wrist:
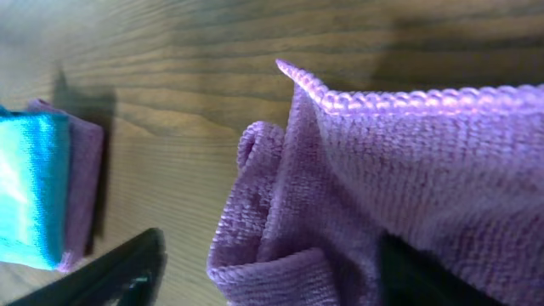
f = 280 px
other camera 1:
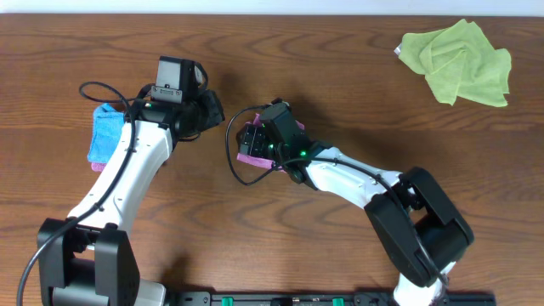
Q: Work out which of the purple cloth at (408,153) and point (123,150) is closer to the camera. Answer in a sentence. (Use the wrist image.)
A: The purple cloth at (408,153) is closest.
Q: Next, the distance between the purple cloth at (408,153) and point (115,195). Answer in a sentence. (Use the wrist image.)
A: The distance is about 24.1 centimetres.
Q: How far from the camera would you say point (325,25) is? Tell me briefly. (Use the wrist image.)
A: Looks like 13.8 centimetres.
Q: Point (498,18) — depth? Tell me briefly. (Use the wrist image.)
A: Close to 9.9 centimetres.
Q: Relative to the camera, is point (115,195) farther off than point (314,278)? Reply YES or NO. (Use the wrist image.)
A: YES
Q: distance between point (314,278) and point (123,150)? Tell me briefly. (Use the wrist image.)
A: Approximately 20.7 centimetres.
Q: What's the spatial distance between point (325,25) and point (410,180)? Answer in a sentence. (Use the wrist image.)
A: The distance is about 8.9 centimetres.
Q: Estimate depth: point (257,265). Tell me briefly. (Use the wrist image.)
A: Approximately 9.2 centimetres.
